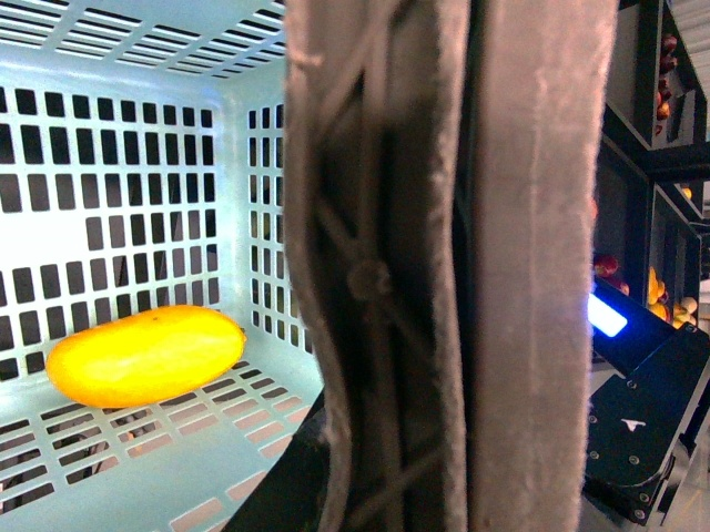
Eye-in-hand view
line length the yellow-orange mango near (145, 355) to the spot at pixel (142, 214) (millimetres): 98
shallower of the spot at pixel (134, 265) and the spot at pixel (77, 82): spot at pixel (77, 82)
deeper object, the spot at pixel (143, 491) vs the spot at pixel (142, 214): spot at pixel (142, 214)
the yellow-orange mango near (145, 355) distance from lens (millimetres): 273
